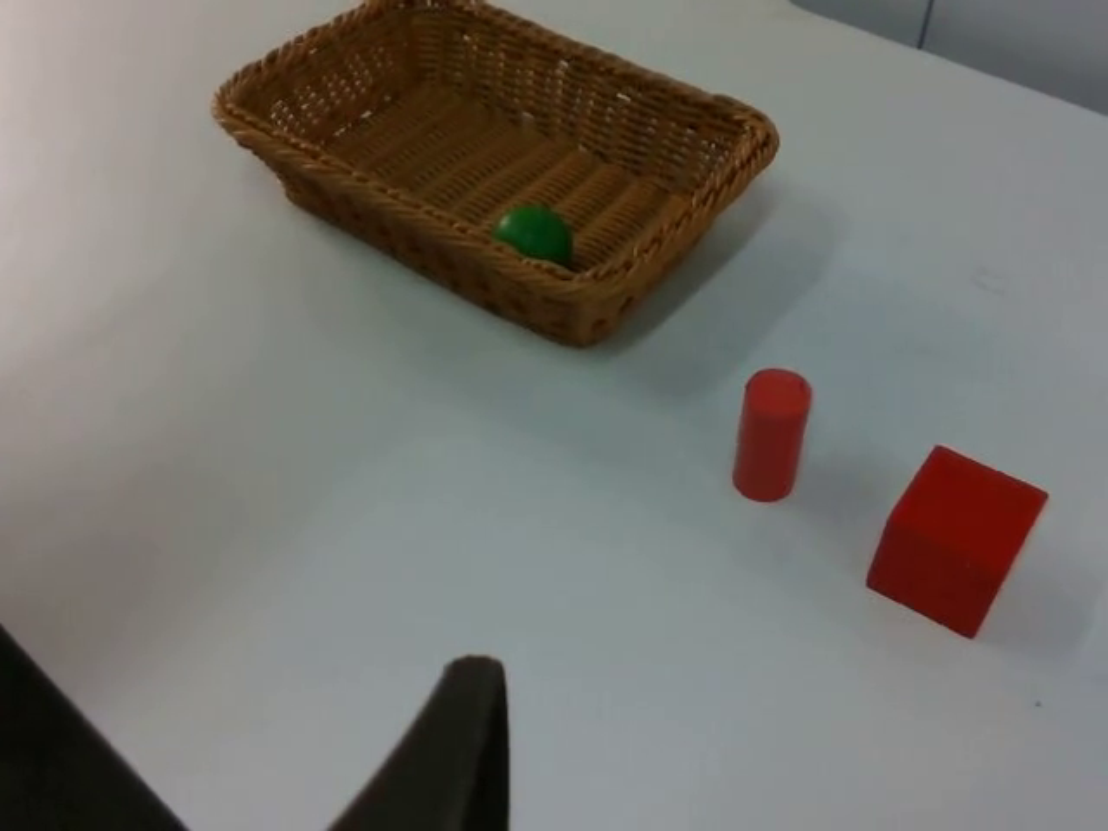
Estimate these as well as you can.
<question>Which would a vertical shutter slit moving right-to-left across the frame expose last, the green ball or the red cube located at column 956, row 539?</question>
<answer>the green ball</answer>
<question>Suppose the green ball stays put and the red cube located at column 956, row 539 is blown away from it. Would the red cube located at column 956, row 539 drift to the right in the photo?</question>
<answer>yes</answer>
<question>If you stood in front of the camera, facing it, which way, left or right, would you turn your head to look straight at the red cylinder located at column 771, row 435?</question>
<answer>left</answer>
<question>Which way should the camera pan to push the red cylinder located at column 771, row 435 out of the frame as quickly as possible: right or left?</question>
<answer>left</answer>
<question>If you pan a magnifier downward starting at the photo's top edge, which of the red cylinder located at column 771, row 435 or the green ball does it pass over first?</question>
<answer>the green ball</answer>
